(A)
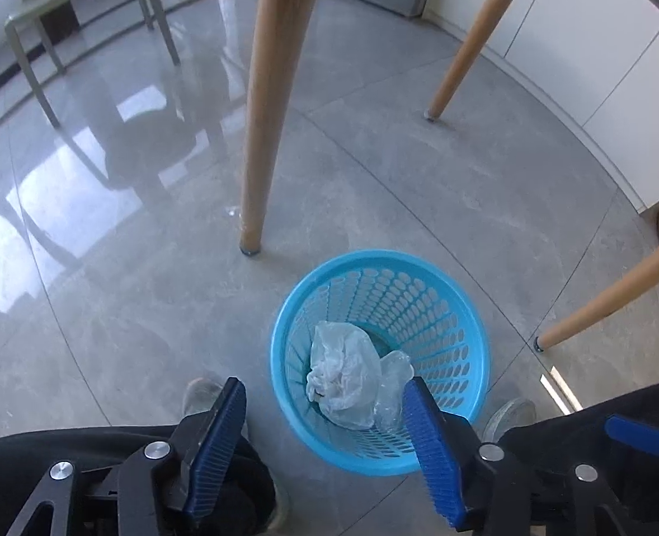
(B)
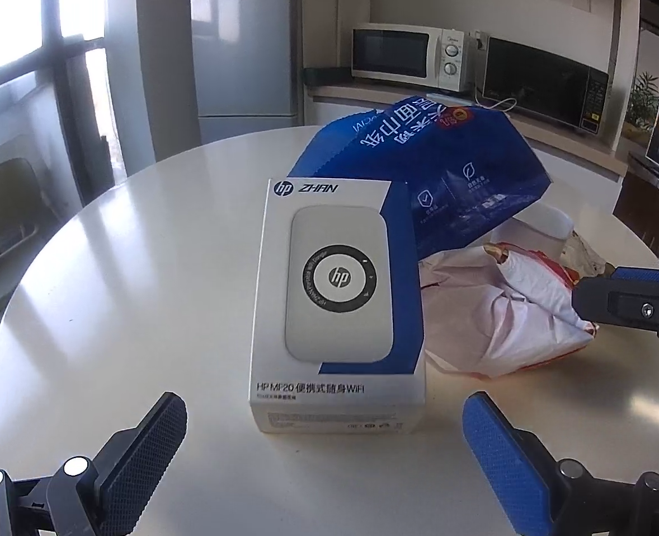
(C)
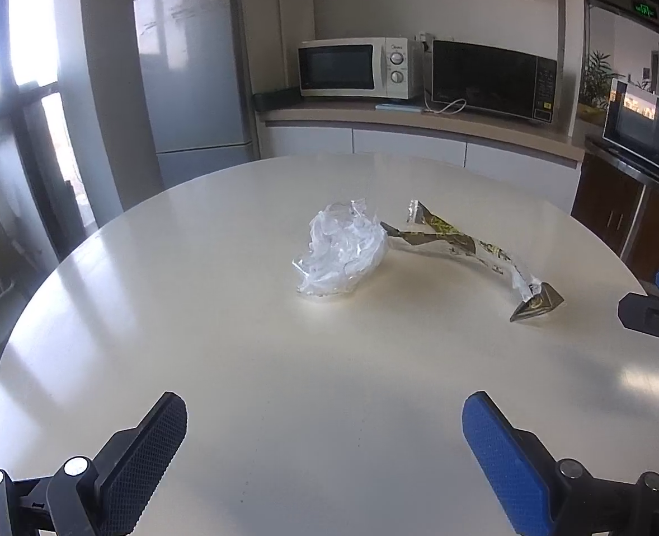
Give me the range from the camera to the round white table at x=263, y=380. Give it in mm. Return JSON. {"answer_mm": 228}
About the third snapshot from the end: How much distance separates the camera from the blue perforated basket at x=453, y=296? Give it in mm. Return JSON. {"answer_mm": 420}
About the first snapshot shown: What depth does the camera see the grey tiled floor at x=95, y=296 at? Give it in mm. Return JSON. {"answer_mm": 618}
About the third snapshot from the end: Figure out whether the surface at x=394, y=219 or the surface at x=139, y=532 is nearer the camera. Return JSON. {"answer": "surface at x=139, y=532"}
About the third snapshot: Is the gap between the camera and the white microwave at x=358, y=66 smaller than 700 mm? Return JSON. {"answer": false}
